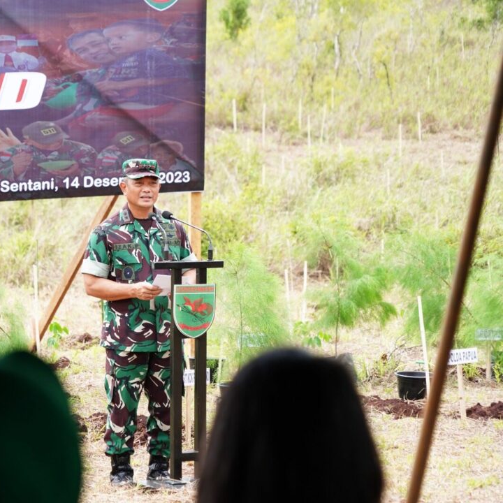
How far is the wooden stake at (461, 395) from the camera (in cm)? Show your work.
Edges: (459, 364), (463, 419)
Real size across the line of sight ≈ 36.7 cm
Size in pixels = √((463 - 459)² + (419 - 364)²) = 55 px
Focal length ≈ 1930 px
Depth = focal length × real size / size in pixels = 1930 × 36.7 / 55 = 1287.8 cm
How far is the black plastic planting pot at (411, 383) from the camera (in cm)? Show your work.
Edges: (397, 385), (426, 385)
Real size across the line of sight ≈ 21.9 cm
Size in pixels = 426 - 397 = 29 px
Depth = focal length × real size / size in pixels = 1930 × 21.9 / 29 = 1457.5 cm
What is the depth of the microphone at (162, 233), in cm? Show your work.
Edges: (154, 212), (167, 260)
Real size across the line of sight ≈ 26.7 cm
Size in pixels = √((167 - 154)² + (260 - 212)²) = 50 px
Depth = focal length × real size / size in pixels = 1930 × 26.7 / 50 = 1030.6 cm
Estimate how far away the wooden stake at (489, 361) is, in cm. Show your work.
Edges: (488, 341), (488, 380)
Real size across the line of sight ≈ 30.6 cm
Size in pixels = 380 - 341 = 39 px
Depth = focal length × real size / size in pixels = 1930 × 30.6 / 39 = 1514.3 cm
